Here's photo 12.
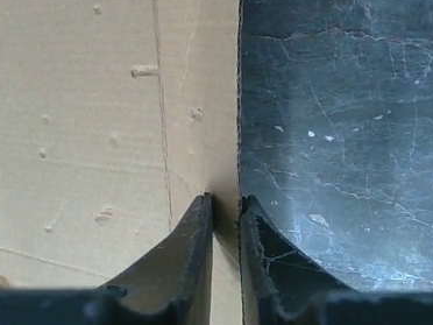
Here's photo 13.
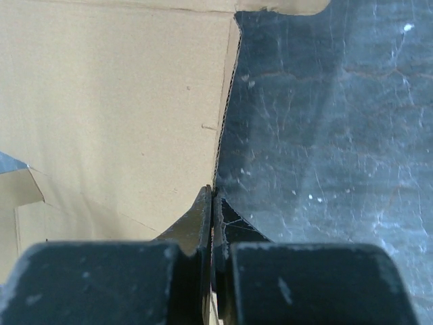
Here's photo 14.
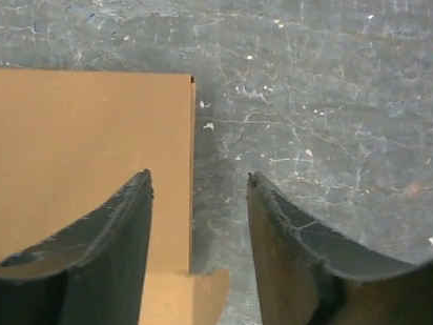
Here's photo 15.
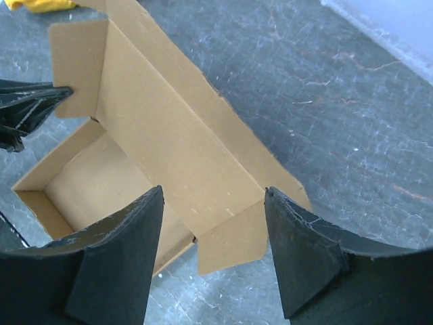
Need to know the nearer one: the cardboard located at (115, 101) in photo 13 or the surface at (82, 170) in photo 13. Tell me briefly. The cardboard located at (115, 101) in photo 13, by the look of it.
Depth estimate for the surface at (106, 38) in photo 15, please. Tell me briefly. Estimated at 295mm.
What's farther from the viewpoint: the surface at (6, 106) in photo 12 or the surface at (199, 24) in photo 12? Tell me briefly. the surface at (6, 106) in photo 12
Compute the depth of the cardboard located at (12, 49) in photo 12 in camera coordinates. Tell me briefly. The depth is 195mm.
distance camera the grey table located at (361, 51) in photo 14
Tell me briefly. 463mm or so.
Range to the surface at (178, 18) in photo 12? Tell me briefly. It's about 155mm away.
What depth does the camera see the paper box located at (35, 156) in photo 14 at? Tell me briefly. Around 341mm.
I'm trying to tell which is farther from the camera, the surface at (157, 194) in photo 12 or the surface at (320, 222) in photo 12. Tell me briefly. The surface at (320, 222) in photo 12 is the farther one.
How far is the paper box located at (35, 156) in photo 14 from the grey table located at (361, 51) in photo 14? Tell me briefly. Best guess: 362mm.
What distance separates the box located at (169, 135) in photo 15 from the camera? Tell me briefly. About 315mm.
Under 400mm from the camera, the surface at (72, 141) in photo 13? yes
